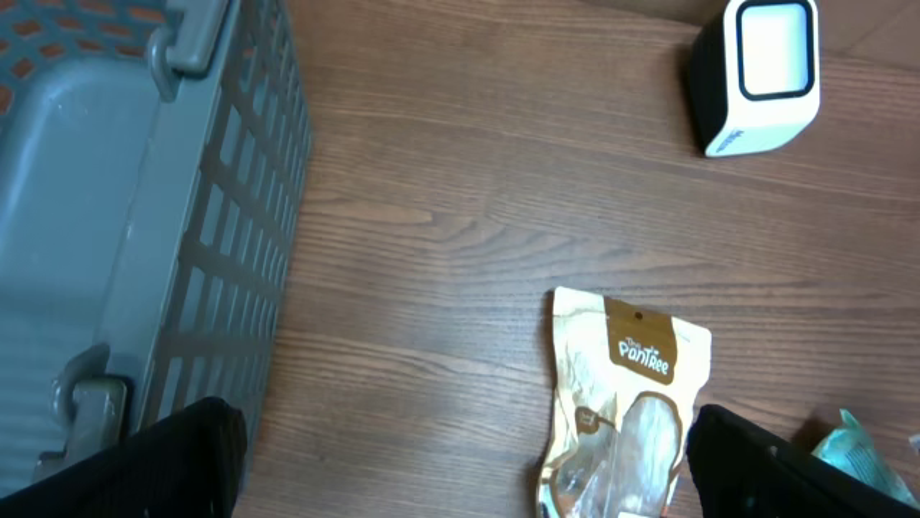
Q1. Up or down in the image to point at the grey basket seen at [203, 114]?
A. up
B. down
A1. A

Q2. To center the gripper on the grey basket, go left or right?
A. right
B. left
A2. B

Q3. In gripper-forward terms, how far away is the grey basket from the tips?
A. 64 mm
B. 150 mm
C. 98 mm
D. 42 mm
A3. C

